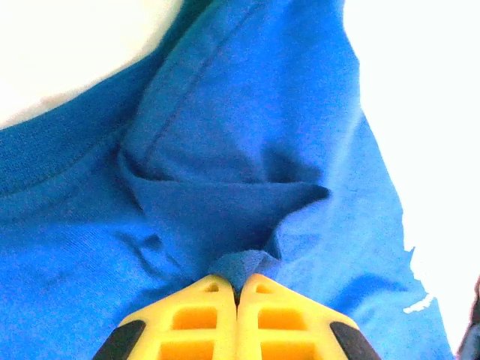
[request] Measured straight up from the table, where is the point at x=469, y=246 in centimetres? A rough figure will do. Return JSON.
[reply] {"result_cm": 0}
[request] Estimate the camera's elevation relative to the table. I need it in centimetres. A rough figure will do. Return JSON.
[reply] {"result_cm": 11}
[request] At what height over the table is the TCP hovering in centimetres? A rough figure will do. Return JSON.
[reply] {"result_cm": 5}
